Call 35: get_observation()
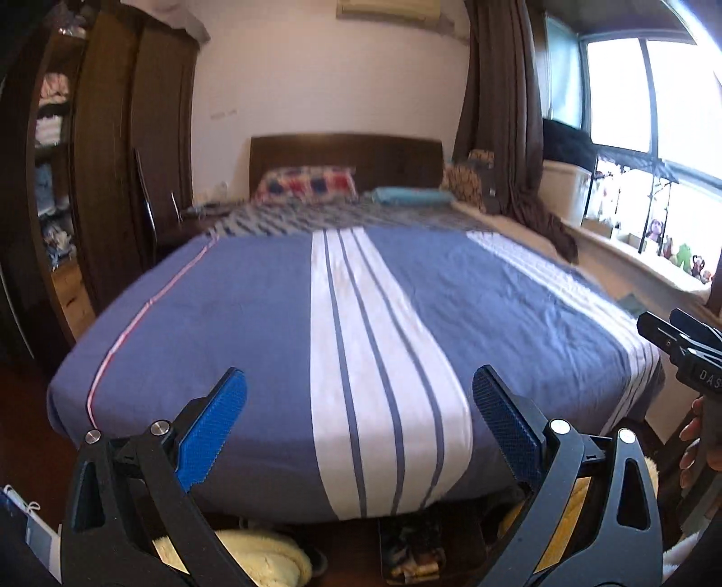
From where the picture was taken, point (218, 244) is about 0.921 m away.
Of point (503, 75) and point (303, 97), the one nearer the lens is point (503, 75).
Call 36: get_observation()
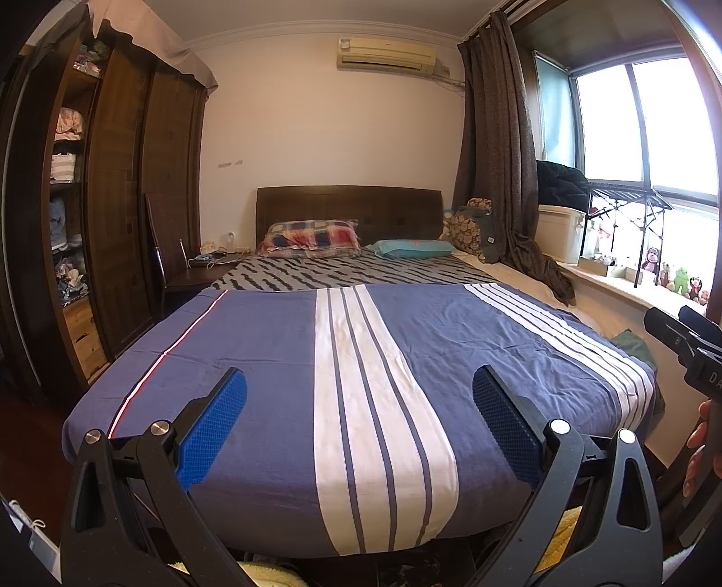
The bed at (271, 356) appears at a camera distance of 0.613 m.
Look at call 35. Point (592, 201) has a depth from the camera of 1.102 m.
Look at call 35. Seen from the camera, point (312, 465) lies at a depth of 0.285 m.
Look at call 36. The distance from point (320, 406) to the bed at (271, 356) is 0.217 m.
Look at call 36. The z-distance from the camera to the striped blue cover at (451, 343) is 0.676 m.
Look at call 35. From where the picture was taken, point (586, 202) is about 1.116 m away.
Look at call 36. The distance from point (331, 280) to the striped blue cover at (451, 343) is 0.750 m.
